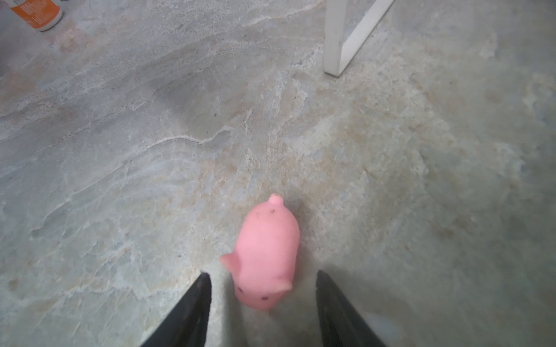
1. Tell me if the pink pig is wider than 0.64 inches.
yes
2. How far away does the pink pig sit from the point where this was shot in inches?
3
